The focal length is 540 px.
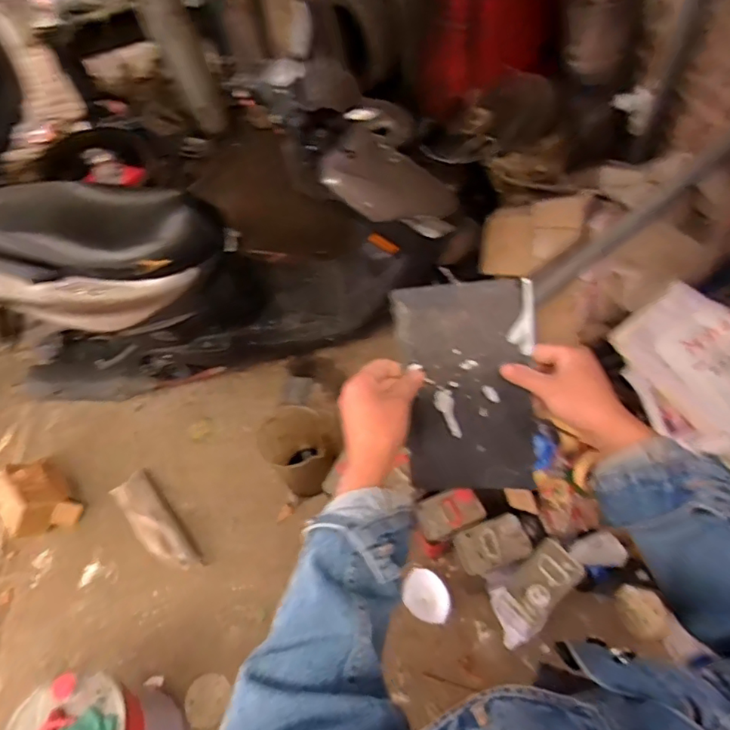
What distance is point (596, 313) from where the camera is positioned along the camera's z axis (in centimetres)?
148.0

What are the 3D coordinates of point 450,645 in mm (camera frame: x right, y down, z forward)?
(224, 736, 1417)

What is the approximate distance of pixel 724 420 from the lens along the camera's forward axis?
3.532 ft

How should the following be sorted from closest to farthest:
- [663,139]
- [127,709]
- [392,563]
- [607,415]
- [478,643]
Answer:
[392,563] < [607,415] < [127,709] < [478,643] < [663,139]

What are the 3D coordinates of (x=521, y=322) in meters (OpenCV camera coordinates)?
(0.159, -0.043, 0.552)

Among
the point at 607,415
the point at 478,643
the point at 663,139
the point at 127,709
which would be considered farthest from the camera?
the point at 663,139

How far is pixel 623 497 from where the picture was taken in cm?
47.0

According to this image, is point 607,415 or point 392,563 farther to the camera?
point 607,415

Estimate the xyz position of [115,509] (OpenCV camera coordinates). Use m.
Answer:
(-0.788, 0.455, 1.699)

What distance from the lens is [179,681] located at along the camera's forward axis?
1.428 meters

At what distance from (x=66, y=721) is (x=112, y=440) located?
2.905 feet

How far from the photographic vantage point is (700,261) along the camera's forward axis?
1372mm

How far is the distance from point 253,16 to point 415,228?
5.172 ft

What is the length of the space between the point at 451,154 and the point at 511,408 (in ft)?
5.738

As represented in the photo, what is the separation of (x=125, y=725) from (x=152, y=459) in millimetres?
863

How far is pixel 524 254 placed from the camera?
156.4 centimetres

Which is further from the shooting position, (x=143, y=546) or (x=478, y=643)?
(x=143, y=546)

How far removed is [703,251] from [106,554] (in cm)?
187.5

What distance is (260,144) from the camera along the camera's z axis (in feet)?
8.476

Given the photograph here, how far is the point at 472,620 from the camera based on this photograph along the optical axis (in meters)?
1.439

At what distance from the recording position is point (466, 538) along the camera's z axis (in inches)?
51.42

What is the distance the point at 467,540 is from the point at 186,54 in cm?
242.3

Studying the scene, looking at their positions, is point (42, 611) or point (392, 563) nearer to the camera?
point (392, 563)
